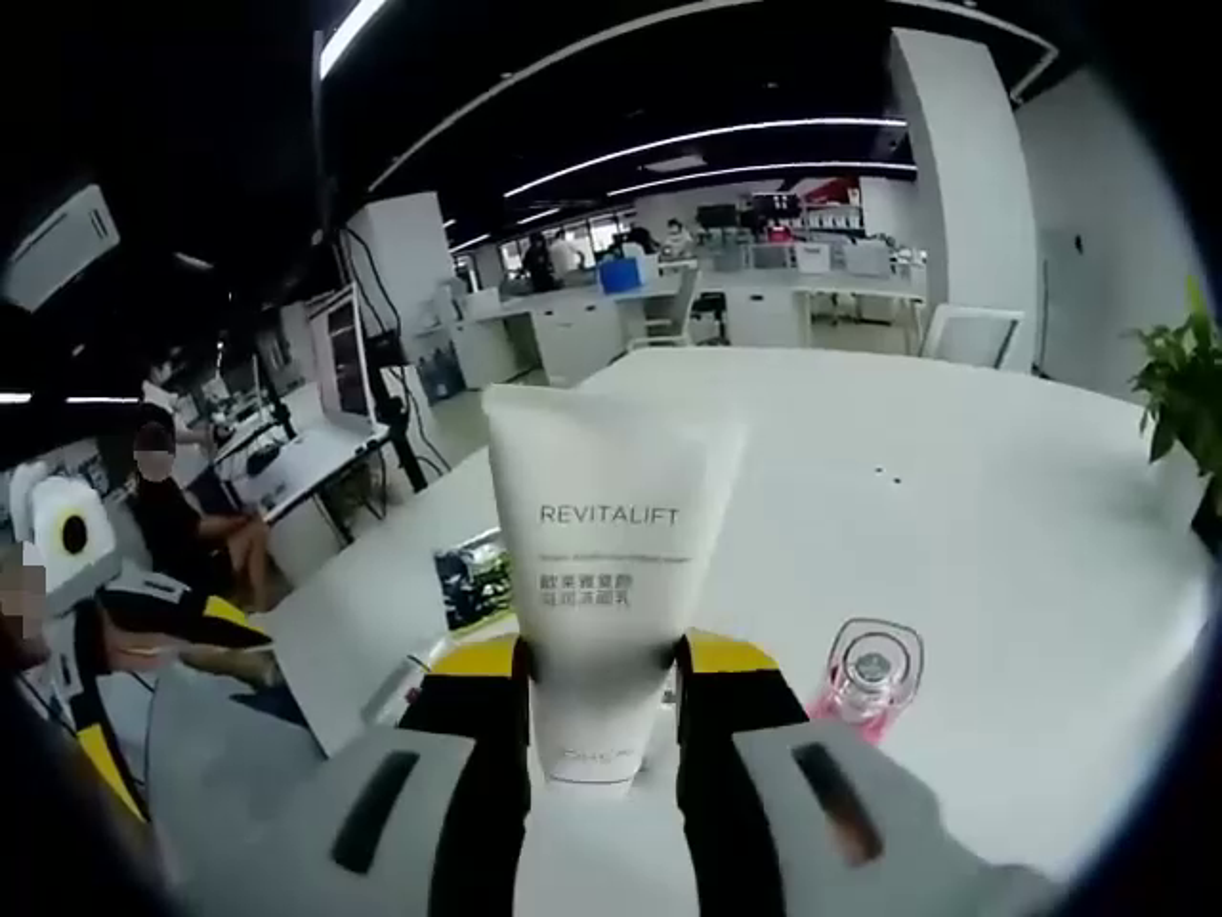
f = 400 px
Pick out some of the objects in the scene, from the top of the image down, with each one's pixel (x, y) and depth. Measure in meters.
1. computer monitor: [770, 205]; 3.941 m
2. computer monitor: [711, 216]; 4.600 m
3. blue box: [615, 276]; 2.827 m
4. white office chair: [673, 321]; 2.265 m
5. computer monitor: [342, 383]; 0.628 m
6. white desk: [317, 453]; 0.596 m
7. pink transparent bottle: [873, 671]; 0.109 m

